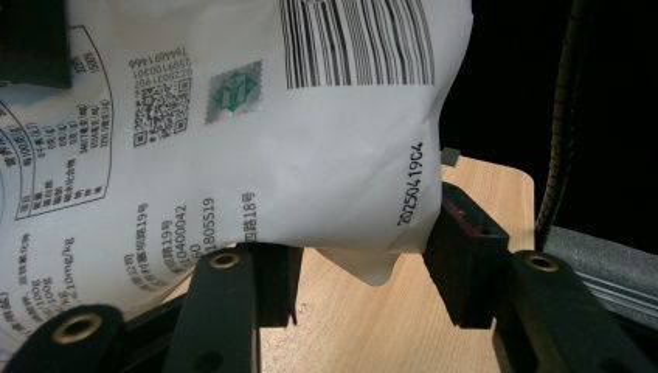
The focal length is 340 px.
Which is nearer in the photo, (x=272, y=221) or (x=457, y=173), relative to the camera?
(x=272, y=221)

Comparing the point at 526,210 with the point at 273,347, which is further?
the point at 526,210

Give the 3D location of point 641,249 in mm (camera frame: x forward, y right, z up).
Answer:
(1005, 938, -187)

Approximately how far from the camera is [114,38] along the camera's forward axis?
0.070 metres

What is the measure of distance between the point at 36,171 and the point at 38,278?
0.023m

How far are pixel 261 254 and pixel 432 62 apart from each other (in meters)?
0.049

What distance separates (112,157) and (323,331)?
174 mm

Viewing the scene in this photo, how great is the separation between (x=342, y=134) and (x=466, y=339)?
19.4 centimetres

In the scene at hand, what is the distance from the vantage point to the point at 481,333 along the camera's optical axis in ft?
0.686

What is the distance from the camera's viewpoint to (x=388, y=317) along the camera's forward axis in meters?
0.218

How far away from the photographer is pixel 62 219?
68 mm

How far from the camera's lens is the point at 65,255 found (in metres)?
0.066

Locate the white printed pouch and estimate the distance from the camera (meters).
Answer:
(311, 140), 0.062 meters

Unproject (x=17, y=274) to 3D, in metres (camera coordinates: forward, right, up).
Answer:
(0.065, -0.060, -0.017)

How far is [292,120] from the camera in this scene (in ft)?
0.206

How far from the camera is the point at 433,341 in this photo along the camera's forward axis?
204 millimetres

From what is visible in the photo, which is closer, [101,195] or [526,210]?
[101,195]

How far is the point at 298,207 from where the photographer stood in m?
0.062
